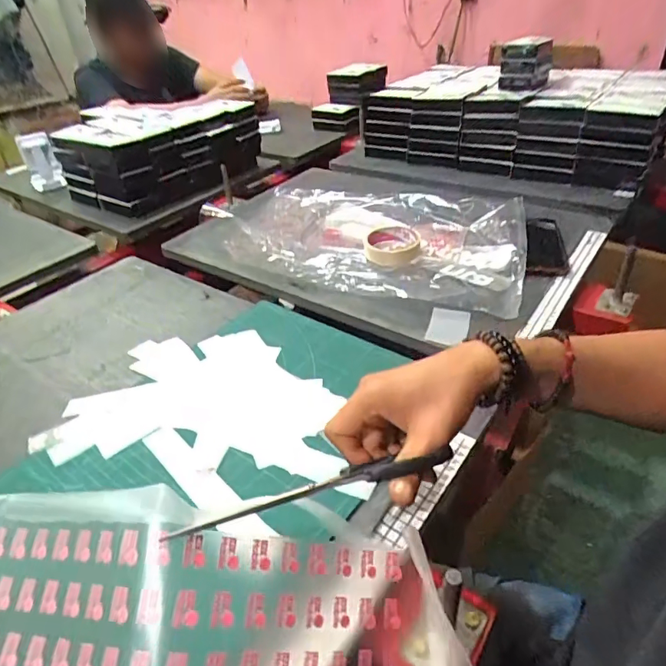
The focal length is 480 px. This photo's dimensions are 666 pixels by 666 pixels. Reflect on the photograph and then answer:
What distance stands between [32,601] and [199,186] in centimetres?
91.3

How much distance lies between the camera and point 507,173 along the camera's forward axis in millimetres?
986

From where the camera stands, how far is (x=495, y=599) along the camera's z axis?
49.7 centimetres

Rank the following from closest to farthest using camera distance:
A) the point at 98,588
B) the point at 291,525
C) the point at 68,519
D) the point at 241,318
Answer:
the point at 98,588
the point at 68,519
the point at 291,525
the point at 241,318

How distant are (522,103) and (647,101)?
0.210m

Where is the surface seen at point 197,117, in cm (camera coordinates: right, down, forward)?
(-29.4, -46.9, 104.2)

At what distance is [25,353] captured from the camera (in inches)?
24.70

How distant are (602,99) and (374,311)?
0.626 m

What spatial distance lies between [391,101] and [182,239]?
0.559 metres

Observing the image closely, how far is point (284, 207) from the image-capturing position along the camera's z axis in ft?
3.109

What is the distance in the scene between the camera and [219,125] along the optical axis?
1.048 m

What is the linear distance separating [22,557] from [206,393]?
241 millimetres

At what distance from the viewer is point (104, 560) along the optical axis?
0.282m

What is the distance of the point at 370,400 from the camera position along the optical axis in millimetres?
359

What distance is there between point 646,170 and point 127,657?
0.996 metres

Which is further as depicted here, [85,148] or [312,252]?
[85,148]

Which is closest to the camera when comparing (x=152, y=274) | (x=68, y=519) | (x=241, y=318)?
(x=68, y=519)

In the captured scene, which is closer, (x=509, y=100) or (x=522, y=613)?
(x=522, y=613)

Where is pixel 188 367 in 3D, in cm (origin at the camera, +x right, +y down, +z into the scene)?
(-17.4, 4.2, 57.7)

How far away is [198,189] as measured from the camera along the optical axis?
1062 mm

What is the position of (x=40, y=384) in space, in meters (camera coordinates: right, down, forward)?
(-0.352, 0.061, 0.577)

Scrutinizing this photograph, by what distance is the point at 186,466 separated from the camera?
448 millimetres

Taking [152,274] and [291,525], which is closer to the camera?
[291,525]
